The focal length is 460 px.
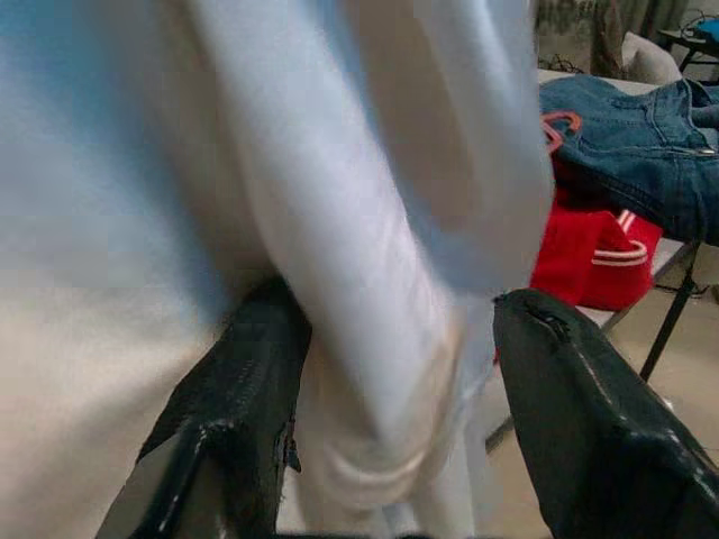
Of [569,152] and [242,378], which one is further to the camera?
[569,152]

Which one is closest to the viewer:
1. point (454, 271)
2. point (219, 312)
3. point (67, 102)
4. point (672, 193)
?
point (67, 102)

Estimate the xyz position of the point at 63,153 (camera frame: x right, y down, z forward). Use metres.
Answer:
(-0.046, -0.017, 0.068)

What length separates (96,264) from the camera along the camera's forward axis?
0.08 m

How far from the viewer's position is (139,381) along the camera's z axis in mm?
84

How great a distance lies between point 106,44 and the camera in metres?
0.07

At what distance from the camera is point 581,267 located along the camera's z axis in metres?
0.29

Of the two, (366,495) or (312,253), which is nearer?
(312,253)

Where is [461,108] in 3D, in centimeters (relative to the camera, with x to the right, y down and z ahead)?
(1.7, -2.9, 8.5)

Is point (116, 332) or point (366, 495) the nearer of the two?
point (116, 332)

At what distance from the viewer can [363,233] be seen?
0.268 feet

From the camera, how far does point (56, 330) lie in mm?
80

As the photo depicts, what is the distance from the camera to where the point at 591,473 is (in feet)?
0.20

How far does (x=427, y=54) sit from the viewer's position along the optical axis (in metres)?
0.08

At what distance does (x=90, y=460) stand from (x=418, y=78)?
90 millimetres

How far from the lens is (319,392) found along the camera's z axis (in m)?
0.10

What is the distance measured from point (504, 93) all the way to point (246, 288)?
6.1cm

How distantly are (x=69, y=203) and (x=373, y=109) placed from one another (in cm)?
5.4

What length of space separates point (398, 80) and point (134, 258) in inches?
2.23

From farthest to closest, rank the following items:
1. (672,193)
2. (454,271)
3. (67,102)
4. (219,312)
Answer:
(672,193)
(454,271)
(219,312)
(67,102)

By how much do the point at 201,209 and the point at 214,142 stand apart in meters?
0.01

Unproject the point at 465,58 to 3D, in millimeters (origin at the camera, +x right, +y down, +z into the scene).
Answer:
(17, -36, 79)

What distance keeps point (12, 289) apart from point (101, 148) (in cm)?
2.9
